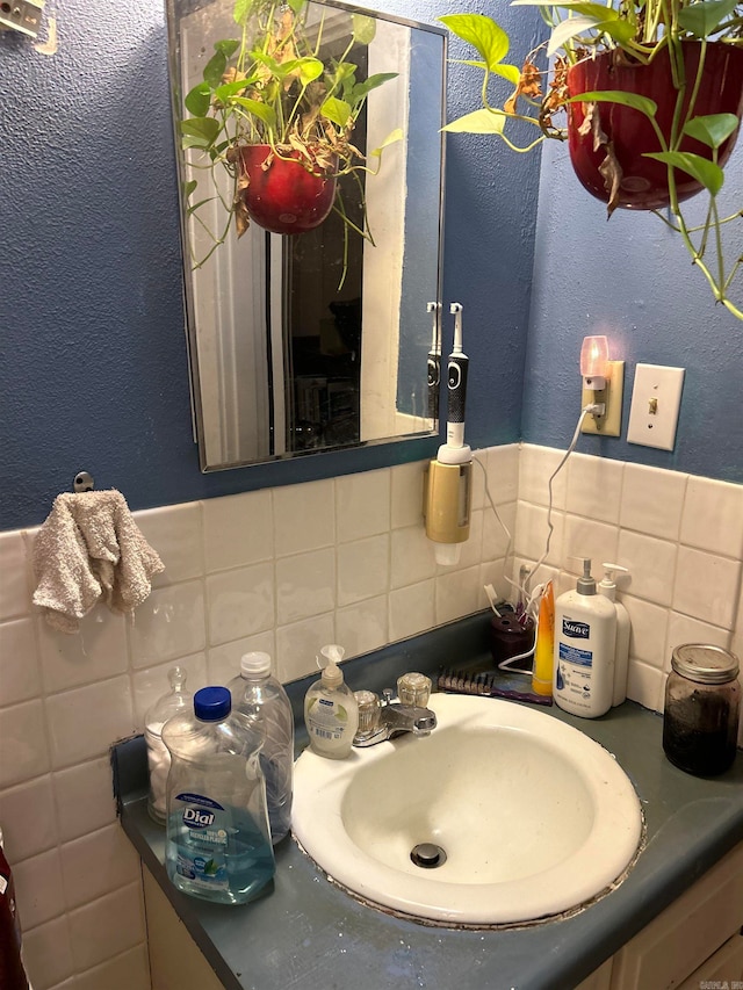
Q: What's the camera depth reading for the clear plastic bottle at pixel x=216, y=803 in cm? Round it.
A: ~105 cm
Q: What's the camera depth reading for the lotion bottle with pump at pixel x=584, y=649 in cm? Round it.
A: ~134 cm
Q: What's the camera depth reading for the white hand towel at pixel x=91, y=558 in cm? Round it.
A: ~109 cm
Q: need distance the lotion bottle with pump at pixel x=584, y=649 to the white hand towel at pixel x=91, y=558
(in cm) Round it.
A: ~65 cm
